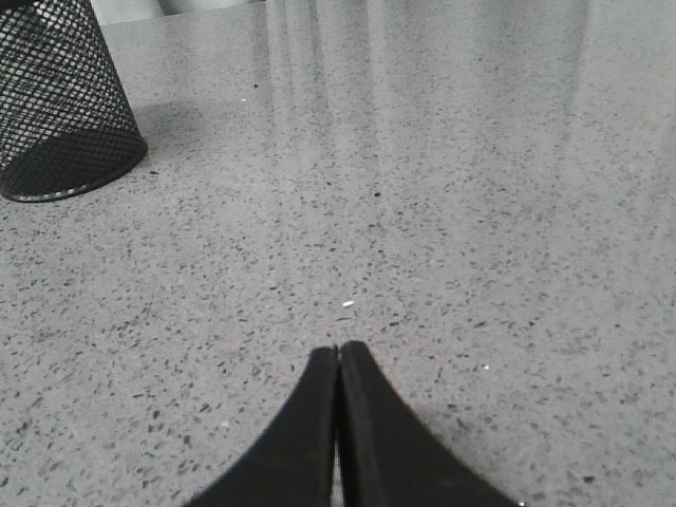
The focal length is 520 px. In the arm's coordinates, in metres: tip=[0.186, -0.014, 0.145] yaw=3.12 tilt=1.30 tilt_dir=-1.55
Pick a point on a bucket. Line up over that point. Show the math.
Bucket: pixel (60, 105)
Where the gripper would land: (366, 470)
Gap right in the image ≈ -0.139 m
Gap up in the image ≈ 0.182 m
Image right, in the arm's axes = (cos(yaw), sin(yaw)) = (cos(3.12), sin(3.12)) = (-1.000, 0.022)
Image up, in the arm's axes = (-sin(yaw), cos(yaw)) = (-0.022, -1.000)
Move = gap right × image right + gap up × image up = -0.139 × (-1.000, 0.022) + 0.182 × (-0.022, -1.000) = (0.135, -0.185) m
Target = tip + move = (0.186, -0.014) + (0.135, -0.185) = (0.321, -0.199) m
Distance to move = √(0.135² + (-0.185)²) = 0.229 m
Lined up already (within 0.02 m)? 0.229 ≥ 0.02, so no
